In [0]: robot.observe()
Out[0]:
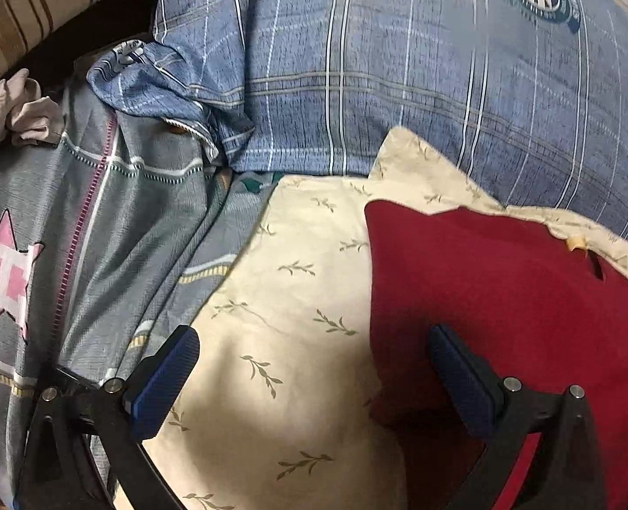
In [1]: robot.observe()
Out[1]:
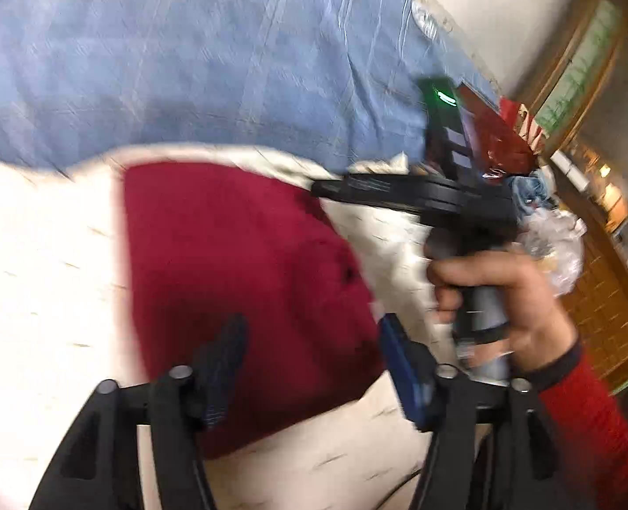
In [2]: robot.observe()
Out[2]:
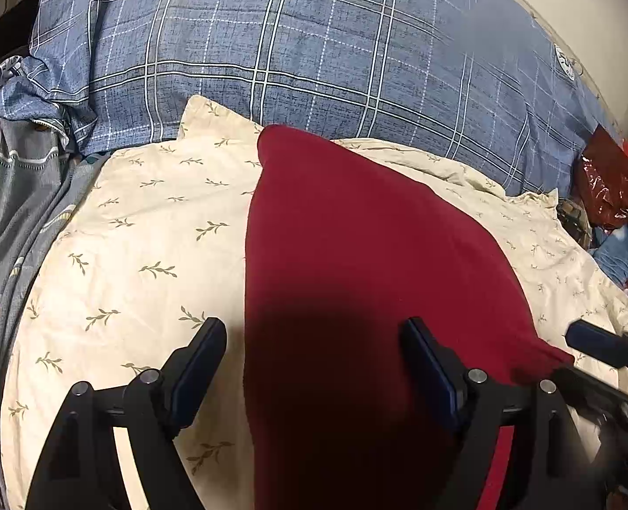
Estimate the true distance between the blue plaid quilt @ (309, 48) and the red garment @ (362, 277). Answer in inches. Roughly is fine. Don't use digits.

Twelve inches.

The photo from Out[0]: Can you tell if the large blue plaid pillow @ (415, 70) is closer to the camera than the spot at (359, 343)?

No.

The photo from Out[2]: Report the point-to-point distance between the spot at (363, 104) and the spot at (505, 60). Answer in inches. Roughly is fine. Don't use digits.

Twelve inches.

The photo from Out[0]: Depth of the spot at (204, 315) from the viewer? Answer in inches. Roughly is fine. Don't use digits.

Six inches.

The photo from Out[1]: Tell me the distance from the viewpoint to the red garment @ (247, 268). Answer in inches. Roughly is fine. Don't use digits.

Eight inches.

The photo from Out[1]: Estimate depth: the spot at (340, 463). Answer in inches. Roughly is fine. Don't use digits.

Seven inches.

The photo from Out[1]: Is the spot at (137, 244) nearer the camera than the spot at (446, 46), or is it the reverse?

The spot at (137, 244).

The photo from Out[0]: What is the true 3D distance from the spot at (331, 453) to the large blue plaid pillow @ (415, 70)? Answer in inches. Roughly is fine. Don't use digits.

Twelve inches.

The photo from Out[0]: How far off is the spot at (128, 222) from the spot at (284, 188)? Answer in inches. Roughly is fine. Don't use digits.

Six inches.

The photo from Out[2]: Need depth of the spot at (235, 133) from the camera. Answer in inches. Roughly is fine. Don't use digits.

Eleven inches.

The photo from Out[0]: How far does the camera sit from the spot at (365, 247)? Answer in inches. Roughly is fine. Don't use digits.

Eight inches.

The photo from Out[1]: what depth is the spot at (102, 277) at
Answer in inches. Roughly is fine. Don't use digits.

Seven inches.

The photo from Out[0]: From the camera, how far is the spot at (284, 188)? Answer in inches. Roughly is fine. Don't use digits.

Ten inches.

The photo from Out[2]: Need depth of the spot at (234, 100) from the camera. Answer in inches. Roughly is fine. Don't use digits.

Eleven inches.

